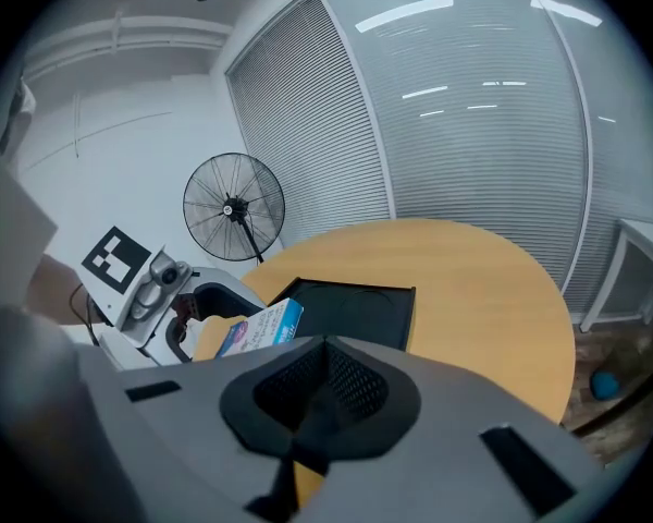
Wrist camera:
Prompt: How far does the camera sit from pixel 331,187? A rough figure will do. Use a full sentence.
Response: Pixel 331,187 has a depth from the camera of 1012 millimetres.

Prompt: Does pixel 451,178 appear deeper in the image than pixel 280,149?
Response: No

Prompt: If I'm looking through this camera, how far away is the bandage box at 257,327? A rough figure will do. Use a full sentence.
Response: The bandage box at 257,327 sits 162 millimetres from the camera.

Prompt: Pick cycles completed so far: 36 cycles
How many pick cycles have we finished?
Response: We've finished 36 pick cycles so far.

Prompt: Has the black box at 349,311 got more than 100 millimetres of space between it and the camera?
Response: Yes

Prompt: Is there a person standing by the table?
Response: No, nobody in view

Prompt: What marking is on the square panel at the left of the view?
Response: It has a black-and-white blocky fiducial-style pattern.

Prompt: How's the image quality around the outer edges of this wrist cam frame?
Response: Dark corners, blurry lower left

